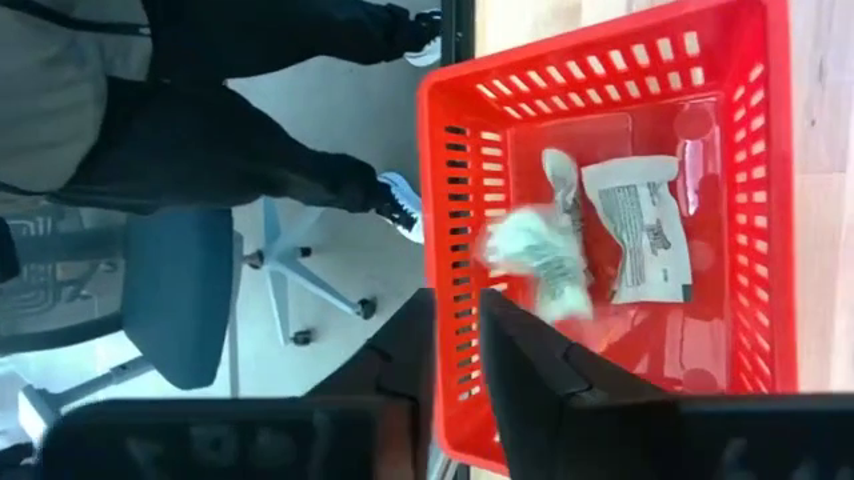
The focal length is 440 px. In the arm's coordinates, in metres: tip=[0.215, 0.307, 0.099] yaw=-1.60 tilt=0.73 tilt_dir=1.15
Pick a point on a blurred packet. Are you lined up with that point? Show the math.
Blurred packet: at (534, 259)
Going straight down, the gripper lands at: (596, 263)
Offset right in the image ≈ -0.023 m
Offset up in the image ≈ 0.001 m
Image right, in the arm's axes = (cos(yaw), sin(yaw)) = (cos(-1.60), sin(-1.60)) = (-0.029, -1.000)
Image up, in the arm's axes = (-sin(yaw), cos(yaw)) = (1.000, -0.029)
Move = offset right * image right + offset up * image up = -0.023 * (-0.029, -1.000) + 0.001 * (1.000, -0.029) = (0.002, 0.023) m
New position = tip + move = (0.215, 0.307) + (0.002, 0.023) = (0.217, 0.330) m
Distance to move = sqrt(0.002^2 + 0.023^2) = 0.023 m
Lined up (within 0.02 m)? 0.023 >= 0.02, so no
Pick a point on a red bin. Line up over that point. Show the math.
Red bin: at (441, 174)
Going straight down, the gripper lands at: (596, 263)
Offset right in the image ≈ -0.046 m
Offset up in the image ≈ 0.038 m
Image right, in the arm's axes = (cos(yaw), sin(yaw)) = (cos(-1.60), sin(-1.60)) = (-0.029, -1.000)
Image up, in the arm's axes = (-sin(yaw), cos(yaw)) = (1.000, -0.029)
Move = offset right * image right + offset up * image up = -0.046 * (-0.029, -1.000) + 0.038 * (1.000, -0.029) = (0.039, 0.045) m
New position = tip + move = (0.215, 0.307) + (0.039, 0.045) = (0.254, 0.352) m
Distance to move = sqrt(0.039^2 + 0.045^2) = 0.060 m
Lined up already (within 0.02 m)? 0.060 >= 0.02, so no
